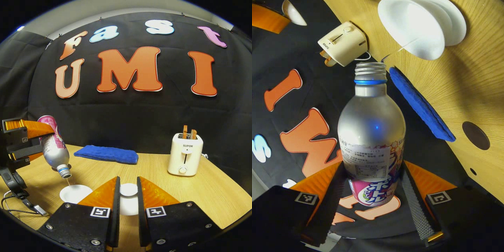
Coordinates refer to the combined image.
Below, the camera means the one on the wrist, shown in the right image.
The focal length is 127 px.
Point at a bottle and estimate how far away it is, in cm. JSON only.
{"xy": [371, 132], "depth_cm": 9.1}
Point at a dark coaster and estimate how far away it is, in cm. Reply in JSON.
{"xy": [475, 135], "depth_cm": 21.0}
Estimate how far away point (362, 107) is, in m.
0.097
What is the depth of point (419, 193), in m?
0.074
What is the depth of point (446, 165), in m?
0.449
